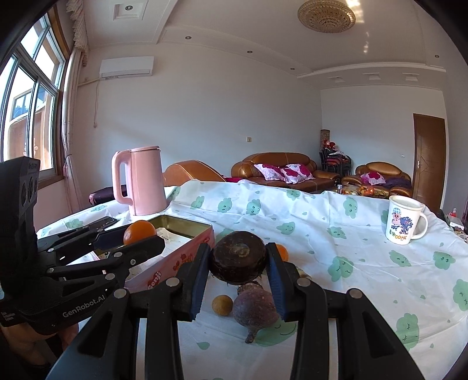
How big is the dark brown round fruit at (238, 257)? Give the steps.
Physical span ≈ 3.4 cm
Edges: (215, 246), (263, 270)
Span in pixels = sqrt((263 - 215)^2 + (270 - 246)^2) = 54 px
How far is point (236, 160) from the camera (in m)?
3.04
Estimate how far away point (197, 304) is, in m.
0.07
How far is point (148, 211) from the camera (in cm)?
52.2
